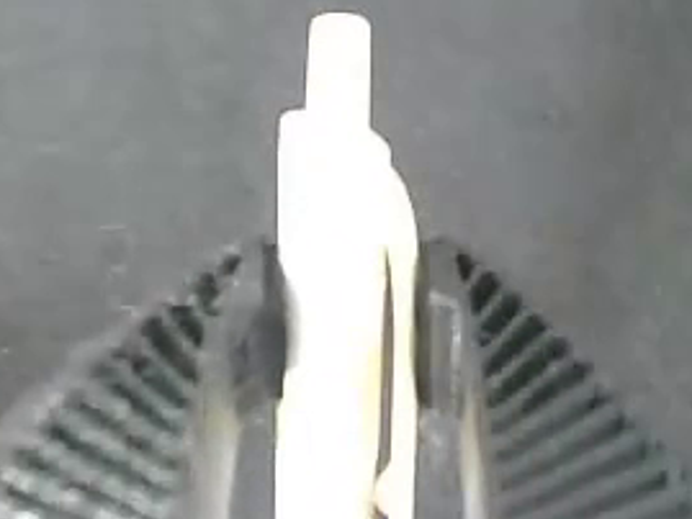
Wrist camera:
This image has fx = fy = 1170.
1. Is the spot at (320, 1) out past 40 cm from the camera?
No
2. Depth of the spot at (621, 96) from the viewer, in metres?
Approximately 0.181 m
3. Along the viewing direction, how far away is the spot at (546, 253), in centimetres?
Approximately 19.2 cm
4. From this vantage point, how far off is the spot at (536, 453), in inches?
Approximately 4.0 in
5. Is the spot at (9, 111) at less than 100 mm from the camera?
No
